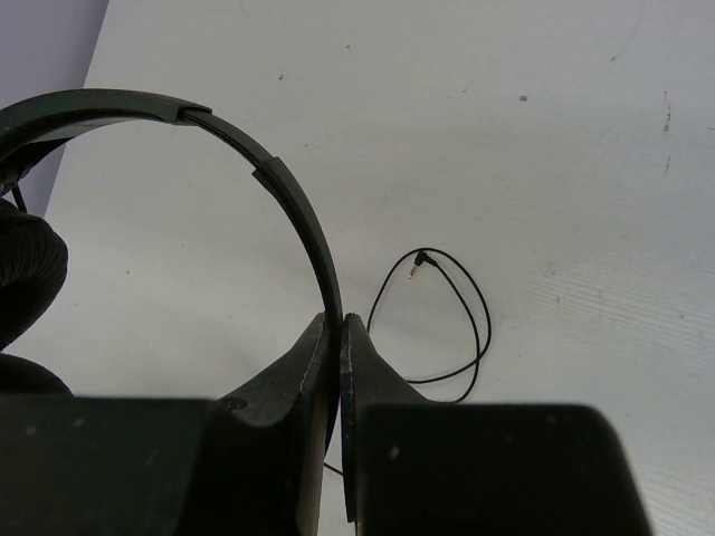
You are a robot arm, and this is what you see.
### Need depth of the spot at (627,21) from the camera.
Somewhere near 354 mm.

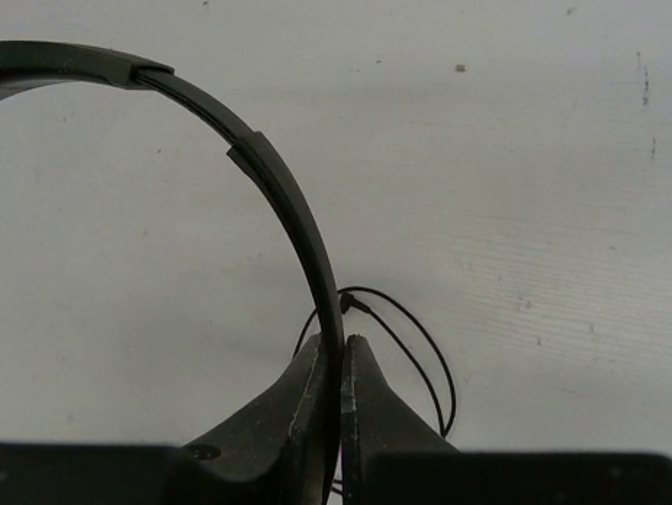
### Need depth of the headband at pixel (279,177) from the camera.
Somewhere near 124 mm.

